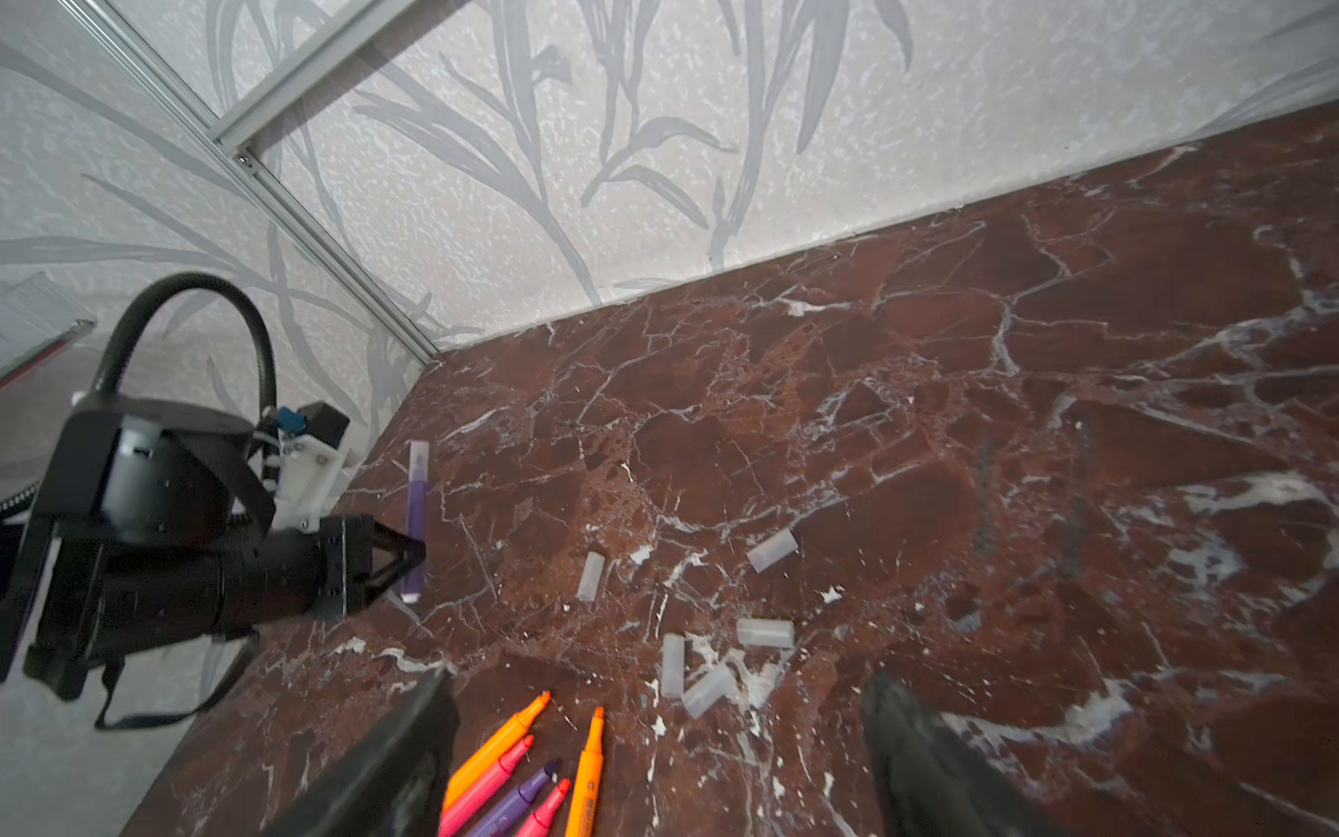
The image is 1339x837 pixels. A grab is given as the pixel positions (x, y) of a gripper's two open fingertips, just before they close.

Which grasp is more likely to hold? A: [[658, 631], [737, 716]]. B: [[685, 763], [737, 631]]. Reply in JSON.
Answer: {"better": "A", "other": "blocked"}

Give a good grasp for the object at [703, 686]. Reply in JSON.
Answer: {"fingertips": [[665, 619], [721, 736]]}

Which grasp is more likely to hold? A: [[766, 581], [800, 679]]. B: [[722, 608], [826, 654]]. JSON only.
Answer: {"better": "B", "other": "slips"}

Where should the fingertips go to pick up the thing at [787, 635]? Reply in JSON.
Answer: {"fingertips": [[717, 614], [828, 659]]}

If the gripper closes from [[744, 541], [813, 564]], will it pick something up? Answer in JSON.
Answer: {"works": false, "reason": "slips"}

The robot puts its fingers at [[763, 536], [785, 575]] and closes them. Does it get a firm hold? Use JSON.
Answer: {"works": true}

